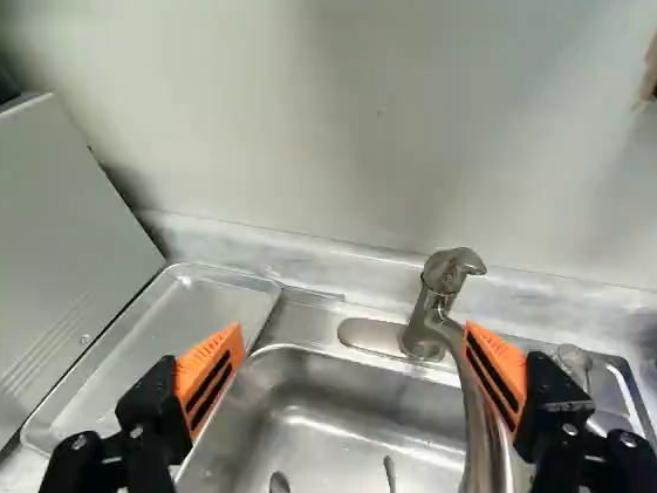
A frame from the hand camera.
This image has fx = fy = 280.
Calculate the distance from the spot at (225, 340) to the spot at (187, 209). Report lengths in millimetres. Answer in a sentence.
The straight-line distance between the spot at (225, 340) and the spot at (187, 209) is 404 millimetres.

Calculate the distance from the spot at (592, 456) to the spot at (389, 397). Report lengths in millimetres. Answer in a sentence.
The straight-line distance between the spot at (592, 456) and the spot at (389, 397) is 363 millimetres.

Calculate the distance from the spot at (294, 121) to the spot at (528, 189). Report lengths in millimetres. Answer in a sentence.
The straight-line distance between the spot at (294, 121) and the spot at (528, 189) is 281 millimetres.

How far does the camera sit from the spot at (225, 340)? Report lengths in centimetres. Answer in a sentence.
From where the picture was taken, the spot at (225, 340) is about 15.9 centimetres away.

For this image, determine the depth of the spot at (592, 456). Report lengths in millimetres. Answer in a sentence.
Measured from the camera, the spot at (592, 456) is 82 millimetres away.

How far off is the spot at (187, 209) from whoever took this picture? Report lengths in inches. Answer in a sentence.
The camera is separated from the spot at (187, 209) by 19.7 inches.

